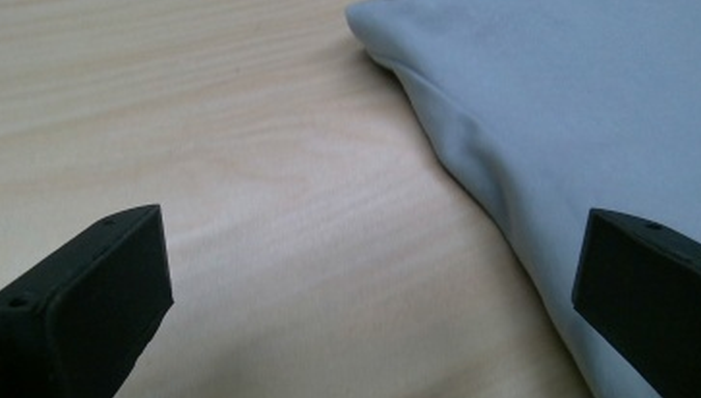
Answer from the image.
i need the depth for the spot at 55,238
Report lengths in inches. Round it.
around 5 inches
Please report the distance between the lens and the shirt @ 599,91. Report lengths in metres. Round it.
around 0.17 metres
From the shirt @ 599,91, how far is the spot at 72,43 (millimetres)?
around 217 millimetres
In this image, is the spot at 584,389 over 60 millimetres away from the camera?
yes
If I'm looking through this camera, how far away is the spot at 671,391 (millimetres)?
around 71 millimetres
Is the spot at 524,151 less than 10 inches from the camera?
yes
